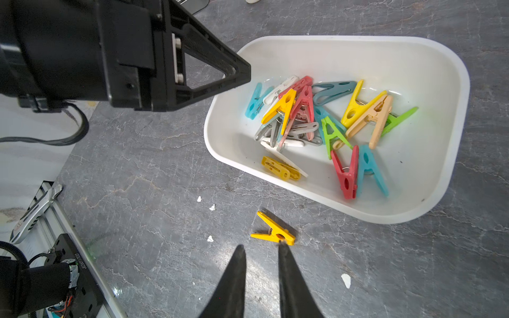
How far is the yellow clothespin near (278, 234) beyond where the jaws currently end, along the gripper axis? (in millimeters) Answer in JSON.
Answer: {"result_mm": 94}
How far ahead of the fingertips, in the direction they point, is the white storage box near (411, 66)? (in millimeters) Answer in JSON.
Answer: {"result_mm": 136}
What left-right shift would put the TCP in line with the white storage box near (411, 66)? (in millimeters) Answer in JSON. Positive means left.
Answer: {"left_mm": -151}
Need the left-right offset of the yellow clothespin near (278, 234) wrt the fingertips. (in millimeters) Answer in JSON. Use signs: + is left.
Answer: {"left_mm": -24}
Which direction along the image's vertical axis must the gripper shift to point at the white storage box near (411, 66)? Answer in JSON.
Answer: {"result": "up"}
